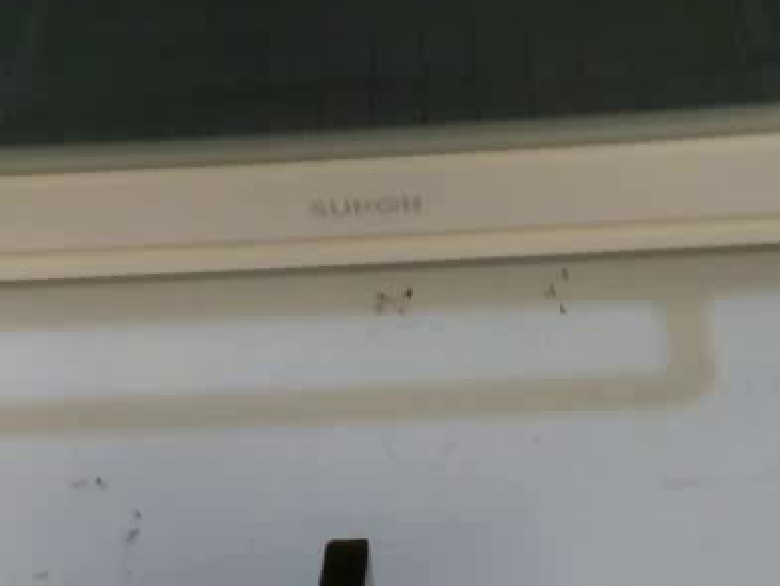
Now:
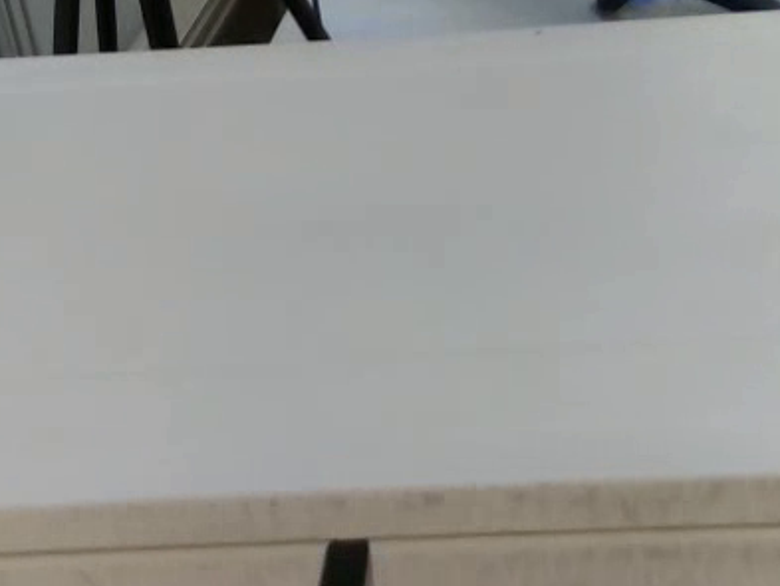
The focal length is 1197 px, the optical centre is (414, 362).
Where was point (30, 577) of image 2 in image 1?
out of view
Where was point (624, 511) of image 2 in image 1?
out of view
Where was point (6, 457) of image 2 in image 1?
out of view
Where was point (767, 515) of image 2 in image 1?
out of view
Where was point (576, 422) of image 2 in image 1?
out of view
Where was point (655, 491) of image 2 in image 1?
out of view
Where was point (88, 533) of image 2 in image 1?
out of view
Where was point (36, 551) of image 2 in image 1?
out of view
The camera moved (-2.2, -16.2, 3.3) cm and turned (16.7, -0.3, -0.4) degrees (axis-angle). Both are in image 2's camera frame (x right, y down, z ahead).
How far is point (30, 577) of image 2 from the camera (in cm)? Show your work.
In image 1: out of view, so can't triangulate
Depth by eye ≈ 32.0 cm
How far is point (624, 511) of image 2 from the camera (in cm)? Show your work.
In image 1: out of view, so can't triangulate
Depth by eye ≈ 30.5 cm
